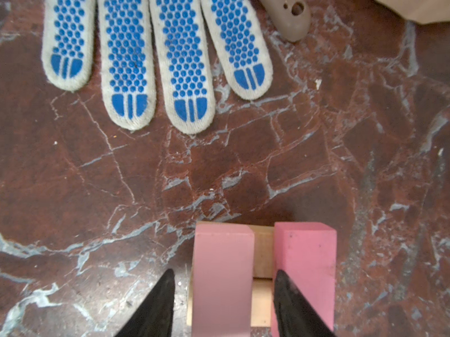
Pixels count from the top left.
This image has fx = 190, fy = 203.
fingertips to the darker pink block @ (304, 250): 0.044 m
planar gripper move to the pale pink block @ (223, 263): 0.001 m to the right, then 0.007 m up
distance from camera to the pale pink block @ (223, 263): 0.094 m
